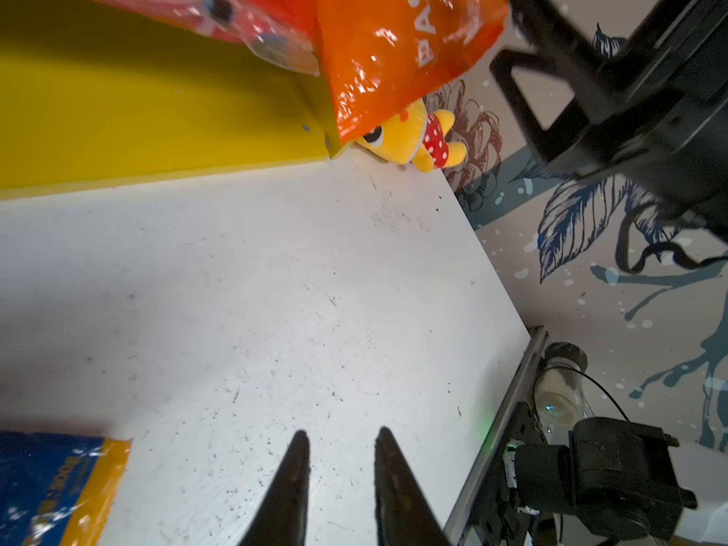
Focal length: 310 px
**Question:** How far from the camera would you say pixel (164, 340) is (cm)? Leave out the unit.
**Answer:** 19.9

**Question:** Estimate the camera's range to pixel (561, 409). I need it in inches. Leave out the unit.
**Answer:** 18.5

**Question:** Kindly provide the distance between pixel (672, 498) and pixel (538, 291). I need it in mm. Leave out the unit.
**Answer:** 392

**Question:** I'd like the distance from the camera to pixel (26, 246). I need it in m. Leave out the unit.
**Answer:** 0.167

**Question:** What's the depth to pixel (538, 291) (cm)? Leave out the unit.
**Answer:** 62.7

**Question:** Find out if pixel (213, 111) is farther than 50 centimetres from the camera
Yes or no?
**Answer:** No.

